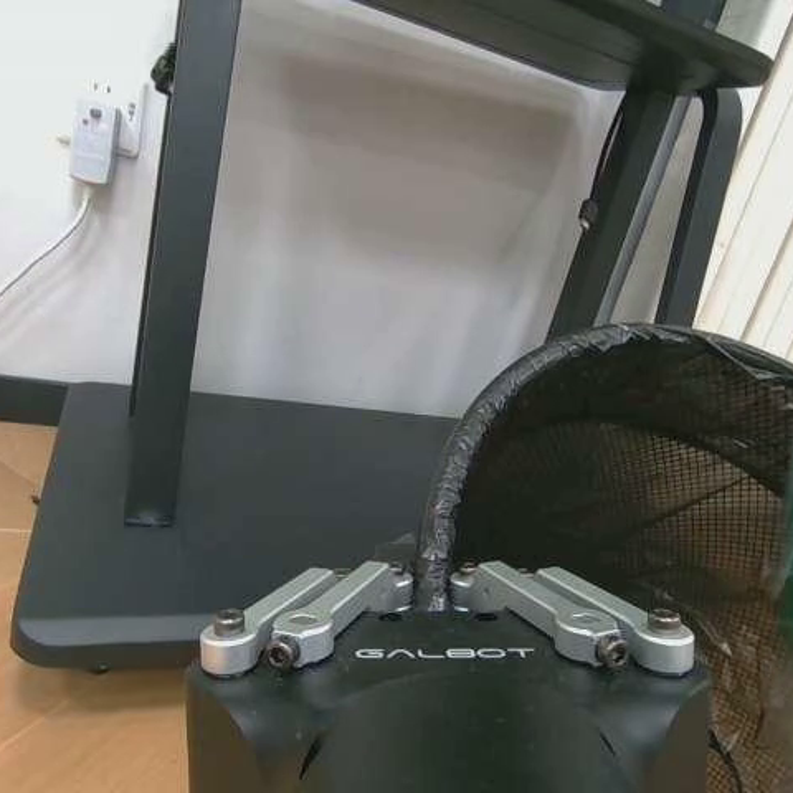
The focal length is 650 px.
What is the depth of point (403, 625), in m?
0.152
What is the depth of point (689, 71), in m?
0.633
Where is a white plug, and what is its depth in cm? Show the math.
Position in the image: (96, 123)
Edge pixels: (89, 182), (99, 101)
Size in pixels = √((99 - 89)² + (182 - 101)²) = 82 px
Actual size ≈ 8.4 cm
Distance from the camera = focal length · actual size / size in pixels = 650 · 8.4 / 82 = 66.6 cm
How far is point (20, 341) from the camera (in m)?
0.784
